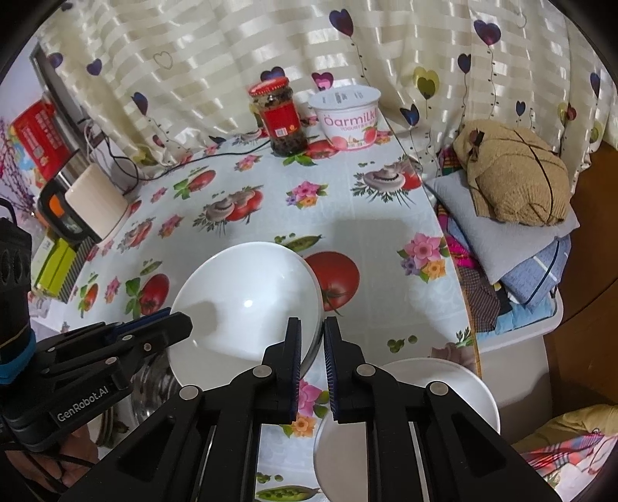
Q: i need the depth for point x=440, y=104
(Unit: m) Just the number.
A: 0.354
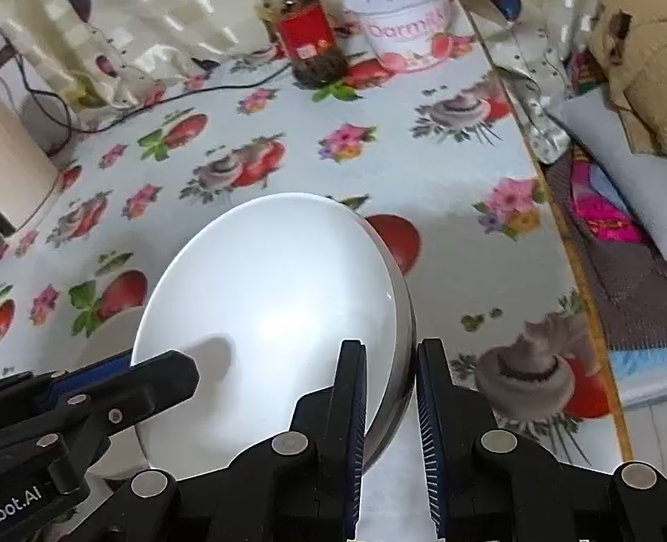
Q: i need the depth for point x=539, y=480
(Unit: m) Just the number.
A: 0.067
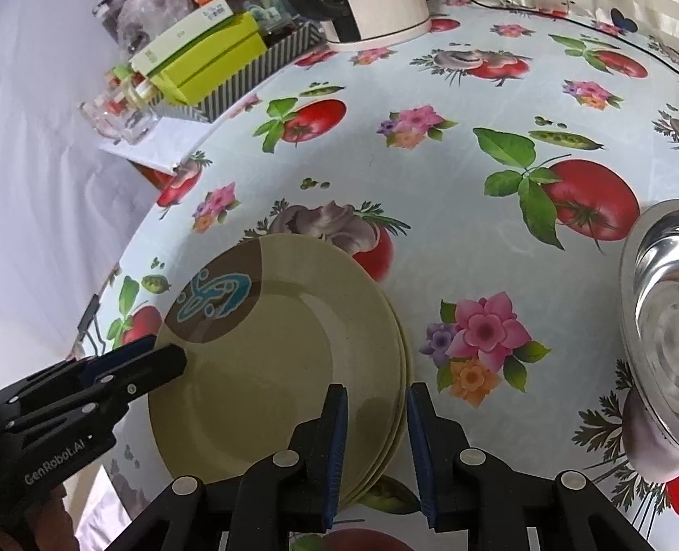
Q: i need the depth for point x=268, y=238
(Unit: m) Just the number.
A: 0.176
